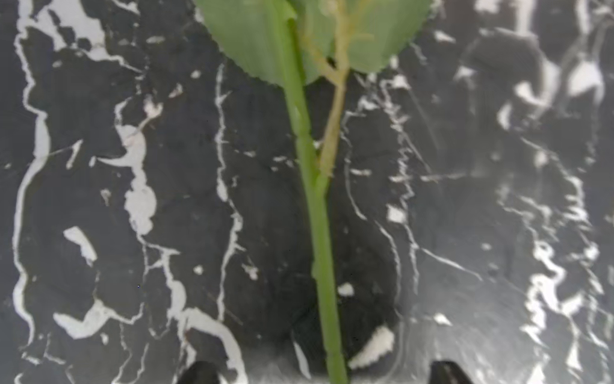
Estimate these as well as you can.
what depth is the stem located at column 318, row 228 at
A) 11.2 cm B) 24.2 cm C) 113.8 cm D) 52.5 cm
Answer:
A
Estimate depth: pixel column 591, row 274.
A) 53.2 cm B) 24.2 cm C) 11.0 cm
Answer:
C
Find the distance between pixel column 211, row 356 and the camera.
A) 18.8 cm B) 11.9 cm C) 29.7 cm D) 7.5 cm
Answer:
B
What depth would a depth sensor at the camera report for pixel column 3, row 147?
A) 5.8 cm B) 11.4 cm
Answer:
B
